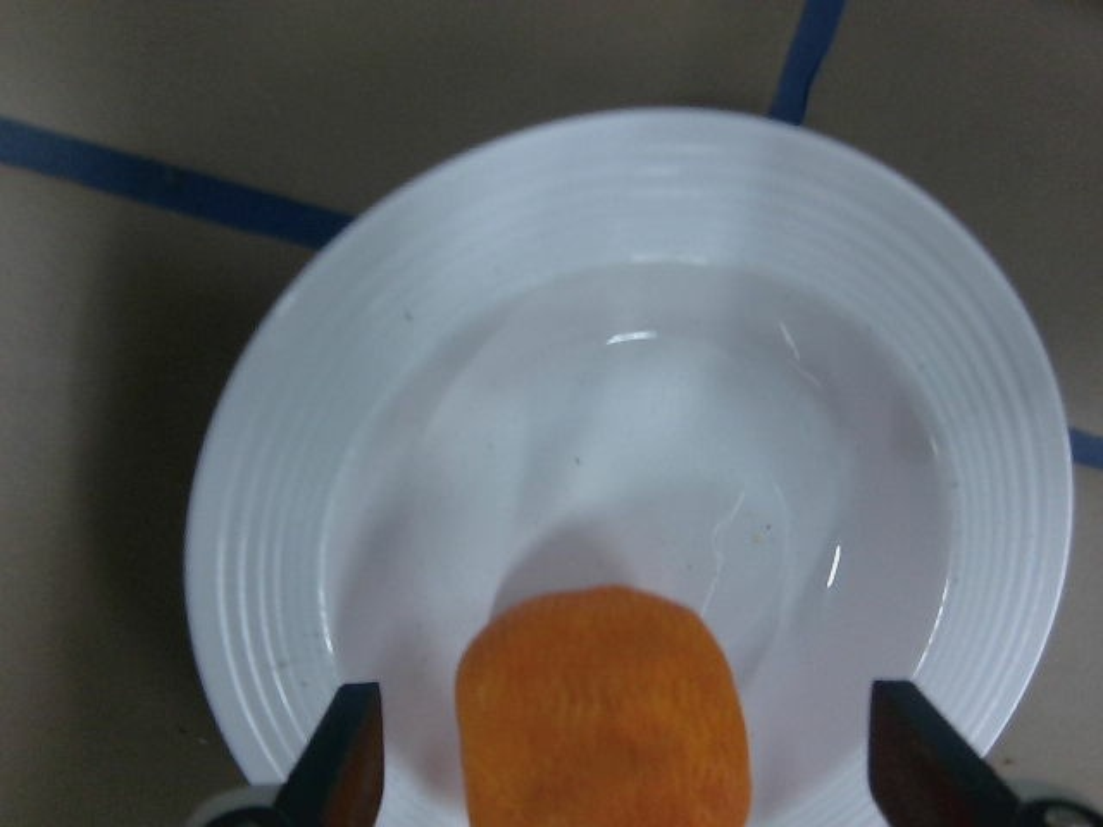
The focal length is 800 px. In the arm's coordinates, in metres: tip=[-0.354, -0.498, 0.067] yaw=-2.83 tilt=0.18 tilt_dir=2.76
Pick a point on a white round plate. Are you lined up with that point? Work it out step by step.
White round plate: at (683, 354)
Going straight down, the gripper lands at: (597, 647)
Gap right in the picture ≈ 0.028 m
Gap up in the picture ≈ 0.062 m
Picture right, in the arm's axes = (cos(yaw), sin(yaw)) = (cos(-2.83), sin(-2.83)) = (-0.952, -0.307)
Picture up, in the arm's axes = (-sin(yaw), cos(yaw)) = (0.307, -0.952)
Move = gap right × picture right + gap up × picture up = 0.028 × (-0.952, -0.307) + 0.062 × (0.307, -0.952) = (-0.008, -0.068) m
Goal = tip + move = (-0.354, -0.498) + (-0.008, -0.068) = (-0.362, -0.566) m
Length of the move = √((-0.008)² + (-0.068)²) = 0.068 m
Lined up (within 0.02 m)? 0.068 ≥ 0.02, so no
